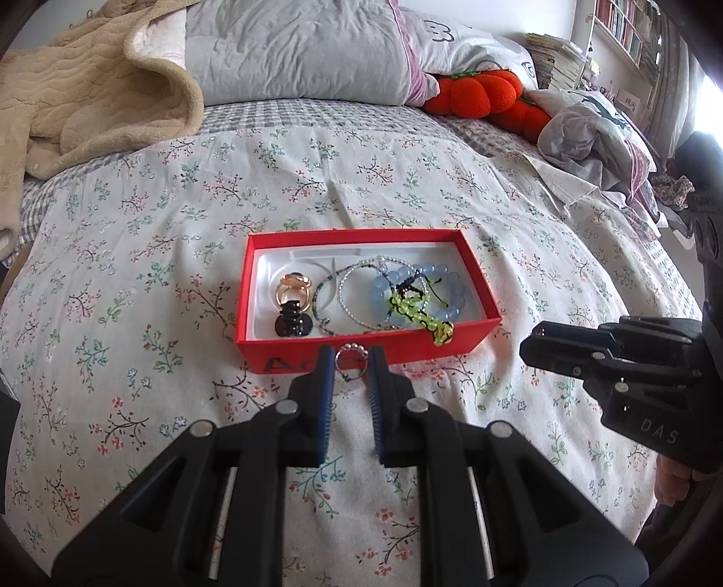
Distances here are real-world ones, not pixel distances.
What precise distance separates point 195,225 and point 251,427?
294mm

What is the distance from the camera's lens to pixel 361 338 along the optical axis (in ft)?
0.529

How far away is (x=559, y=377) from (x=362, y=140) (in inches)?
16.51

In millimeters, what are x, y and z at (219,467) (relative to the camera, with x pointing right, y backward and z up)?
(-38, -62, -53)

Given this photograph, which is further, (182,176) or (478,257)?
(182,176)

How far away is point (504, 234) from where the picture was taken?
323 millimetres

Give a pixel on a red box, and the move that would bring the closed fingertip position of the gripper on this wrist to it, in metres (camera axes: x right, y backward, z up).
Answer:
[479, 289], offset (0.102, -0.070, 0.031)

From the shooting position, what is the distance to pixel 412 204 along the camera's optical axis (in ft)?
1.190

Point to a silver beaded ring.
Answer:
(351, 350)

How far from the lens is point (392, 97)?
0.584 m

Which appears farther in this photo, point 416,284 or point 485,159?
point 485,159

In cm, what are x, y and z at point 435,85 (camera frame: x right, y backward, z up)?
(24.0, -60.4, 55.7)

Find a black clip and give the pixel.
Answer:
(291, 321)

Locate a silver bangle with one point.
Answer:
(356, 294)

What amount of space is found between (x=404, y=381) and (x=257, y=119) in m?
0.502

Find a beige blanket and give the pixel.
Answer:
(81,104)

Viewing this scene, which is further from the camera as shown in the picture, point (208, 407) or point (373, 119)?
point (373, 119)

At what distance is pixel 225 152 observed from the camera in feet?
1.141

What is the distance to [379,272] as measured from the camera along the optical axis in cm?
20.6

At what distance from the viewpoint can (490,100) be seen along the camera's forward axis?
587 millimetres

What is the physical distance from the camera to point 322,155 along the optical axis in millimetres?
378

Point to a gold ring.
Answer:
[295, 284]

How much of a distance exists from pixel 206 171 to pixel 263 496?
16.09 inches
